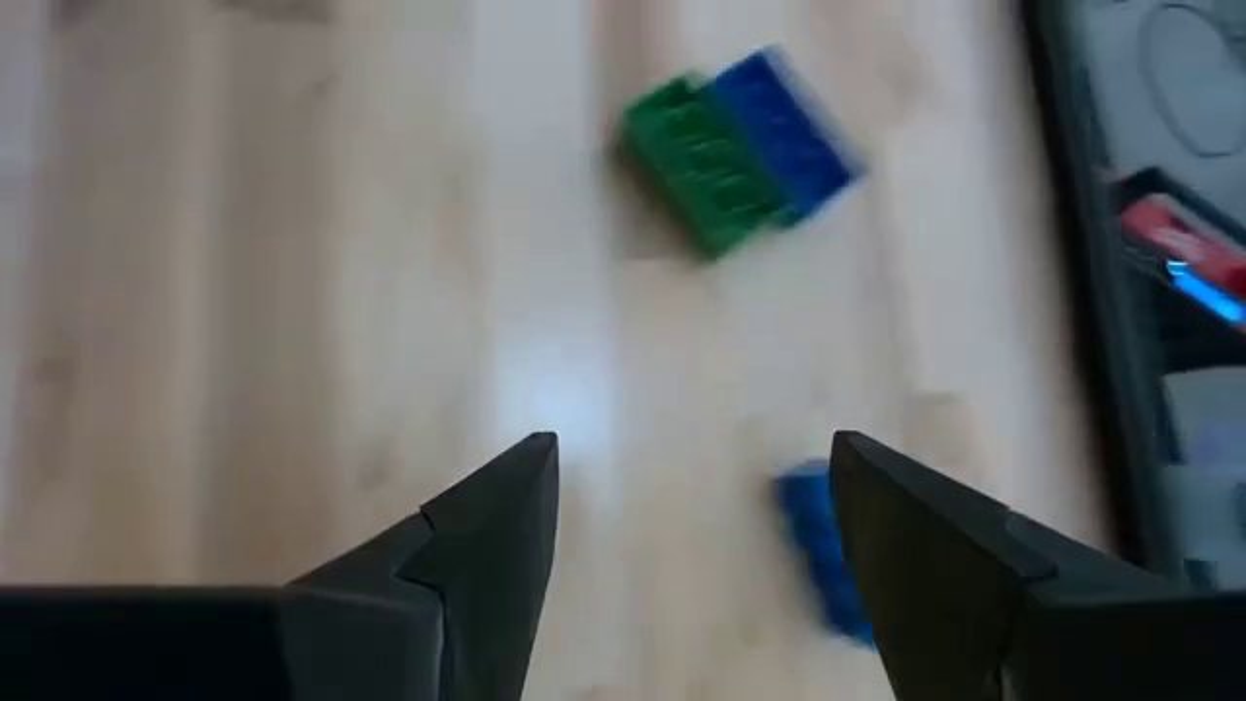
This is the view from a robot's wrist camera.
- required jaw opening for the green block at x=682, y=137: 0.034 meters
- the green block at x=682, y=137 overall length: 0.062 meters
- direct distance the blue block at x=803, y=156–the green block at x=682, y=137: 0.047 meters
